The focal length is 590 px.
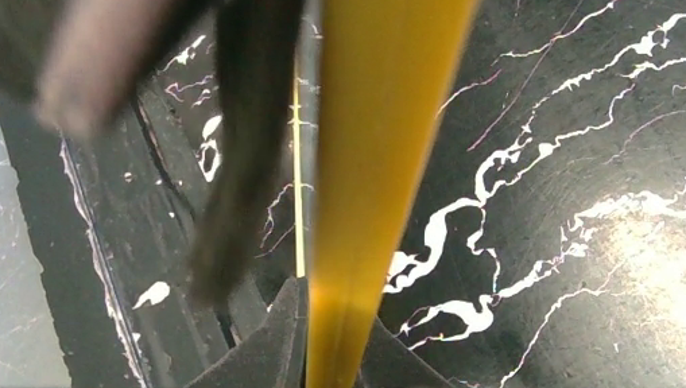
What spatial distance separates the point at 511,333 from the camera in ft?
0.926

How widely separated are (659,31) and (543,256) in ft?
0.410

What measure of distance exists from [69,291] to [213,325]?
123mm

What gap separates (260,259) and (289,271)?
0.020 metres

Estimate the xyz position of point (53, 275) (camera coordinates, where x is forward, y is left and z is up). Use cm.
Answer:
(41.1, 20.8, -5.8)

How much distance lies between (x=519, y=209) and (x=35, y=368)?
1.111 feet

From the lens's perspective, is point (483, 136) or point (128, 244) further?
point (128, 244)

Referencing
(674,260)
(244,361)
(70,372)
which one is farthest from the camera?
(70,372)

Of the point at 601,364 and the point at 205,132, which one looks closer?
the point at 601,364

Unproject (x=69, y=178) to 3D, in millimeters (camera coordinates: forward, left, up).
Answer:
(428, 203, 11)

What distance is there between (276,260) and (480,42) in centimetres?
17.0

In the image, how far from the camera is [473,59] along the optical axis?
0.326 m

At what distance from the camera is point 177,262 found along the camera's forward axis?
0.374 meters

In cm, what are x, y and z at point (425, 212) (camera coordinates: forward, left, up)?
(31.5, -4.4, -1.0)

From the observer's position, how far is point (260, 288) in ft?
1.133

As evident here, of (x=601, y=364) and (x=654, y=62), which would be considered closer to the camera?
(x=601, y=364)

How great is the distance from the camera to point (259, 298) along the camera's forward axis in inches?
13.56

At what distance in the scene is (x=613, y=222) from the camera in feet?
0.910

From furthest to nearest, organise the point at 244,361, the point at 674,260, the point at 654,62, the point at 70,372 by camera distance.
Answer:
1. the point at 70,372
2. the point at 654,62
3. the point at 674,260
4. the point at 244,361

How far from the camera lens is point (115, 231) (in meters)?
0.399

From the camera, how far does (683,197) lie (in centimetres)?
26.8

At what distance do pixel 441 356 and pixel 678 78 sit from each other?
0.176 meters

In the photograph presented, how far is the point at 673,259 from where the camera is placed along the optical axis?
263mm
